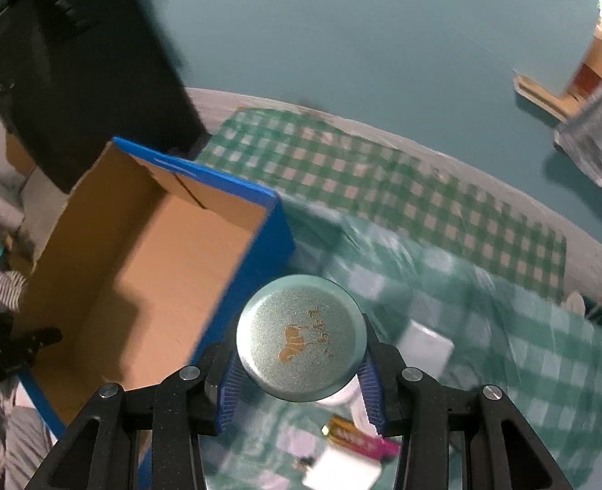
the spot at pixel [310, 90] range from camera = 69 centimetres.
the spot at pixel [135, 196] distance from lens = 32 centimetres.
the spot at pixel [498, 206] z-depth = 63 centimetres.
